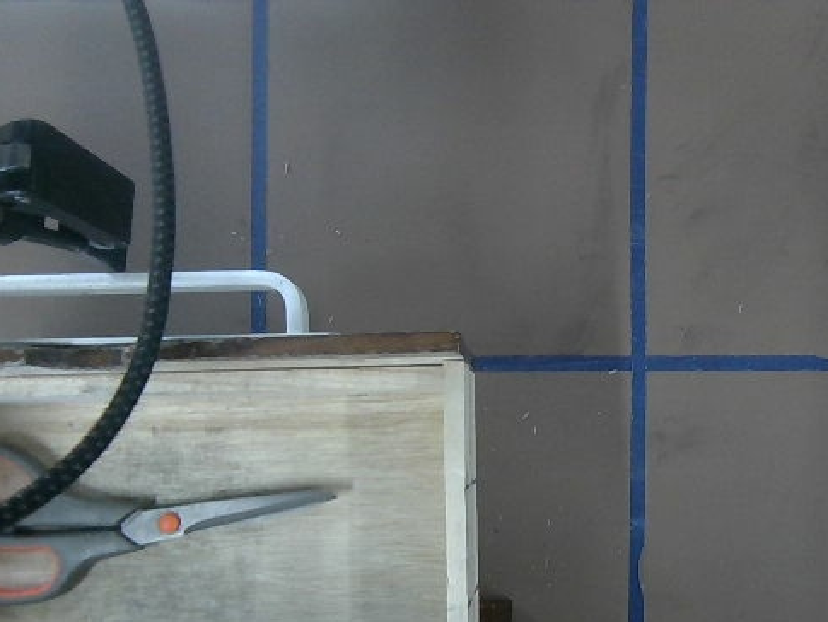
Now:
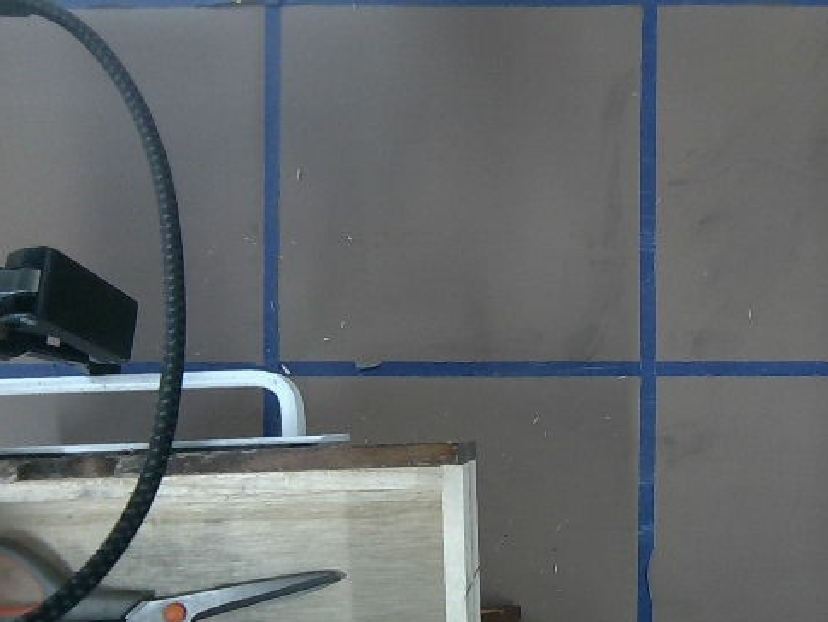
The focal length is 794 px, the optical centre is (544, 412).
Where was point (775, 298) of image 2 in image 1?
[766, 292]
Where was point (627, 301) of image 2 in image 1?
[618, 296]
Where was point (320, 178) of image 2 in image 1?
[308, 172]
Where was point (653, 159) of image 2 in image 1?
[643, 154]
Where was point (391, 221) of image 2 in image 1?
[381, 215]
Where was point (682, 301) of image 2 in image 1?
[672, 296]
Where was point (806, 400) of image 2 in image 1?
[797, 395]
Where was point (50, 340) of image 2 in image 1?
moved
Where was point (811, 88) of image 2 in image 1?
[802, 82]
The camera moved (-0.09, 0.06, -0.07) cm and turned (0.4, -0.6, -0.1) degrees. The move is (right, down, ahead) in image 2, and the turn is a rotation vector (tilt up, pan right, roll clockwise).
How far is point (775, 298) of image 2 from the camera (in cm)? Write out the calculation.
Match in image 1: (766, 292)
Lens distortion: small
Corrected for the turn = (766, 292) rotated by (-0.4, 0.6, 0.1) degrees = (775, 298)
Disparity in x = 775 - 775 = 0 px, too small to triangulate
Estimated depth: about 51.4 cm
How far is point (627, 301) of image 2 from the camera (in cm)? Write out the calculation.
Match in image 1: (618, 296)
Lens distortion: small
Corrected for the turn = (618, 296) rotated by (-0.4, 0.6, 0.1) degrees = (627, 302)
Disparity in y = 302 - 301 = 1 px, too small to triangulate
Estimated depth: about 51.3 cm
